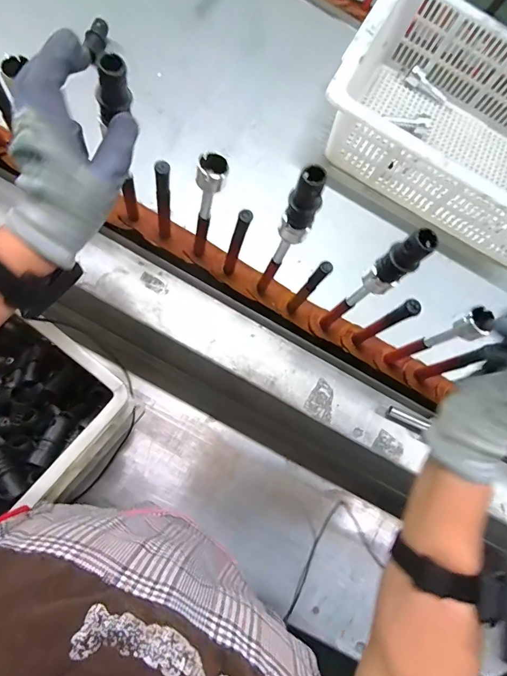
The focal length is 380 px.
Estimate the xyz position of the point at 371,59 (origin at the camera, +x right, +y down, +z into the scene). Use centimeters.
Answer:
(23.2, -54.8, 75.0)

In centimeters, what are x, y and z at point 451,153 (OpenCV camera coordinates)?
(39.0, -36.5, 75.4)

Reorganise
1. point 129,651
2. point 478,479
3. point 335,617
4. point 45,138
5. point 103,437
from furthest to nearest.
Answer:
point 335,617 → point 103,437 → point 478,479 → point 45,138 → point 129,651

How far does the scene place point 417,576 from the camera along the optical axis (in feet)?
1.008

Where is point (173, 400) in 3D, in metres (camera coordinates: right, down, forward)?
(-0.142, 0.110, 0.684)

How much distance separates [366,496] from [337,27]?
3.118 ft

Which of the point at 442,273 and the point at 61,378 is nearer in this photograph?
the point at 61,378

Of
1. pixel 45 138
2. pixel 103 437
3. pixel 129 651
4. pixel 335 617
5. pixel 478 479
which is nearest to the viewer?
pixel 129 651

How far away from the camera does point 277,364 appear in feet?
1.835

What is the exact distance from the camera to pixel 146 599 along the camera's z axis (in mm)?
241

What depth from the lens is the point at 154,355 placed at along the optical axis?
2.782 feet

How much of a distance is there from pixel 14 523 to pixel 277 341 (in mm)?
385

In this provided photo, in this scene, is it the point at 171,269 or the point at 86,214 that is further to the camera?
the point at 171,269

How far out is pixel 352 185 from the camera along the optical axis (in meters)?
0.673

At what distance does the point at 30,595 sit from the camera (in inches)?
8.19

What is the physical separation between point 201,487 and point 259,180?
1.757ft

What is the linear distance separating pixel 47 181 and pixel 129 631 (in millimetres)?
305

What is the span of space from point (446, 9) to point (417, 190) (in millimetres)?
340

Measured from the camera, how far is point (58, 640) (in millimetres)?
196

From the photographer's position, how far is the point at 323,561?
2.217 feet

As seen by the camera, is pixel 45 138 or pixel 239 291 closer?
pixel 45 138

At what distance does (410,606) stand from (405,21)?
0.914 meters

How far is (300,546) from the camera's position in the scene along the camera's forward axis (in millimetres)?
678
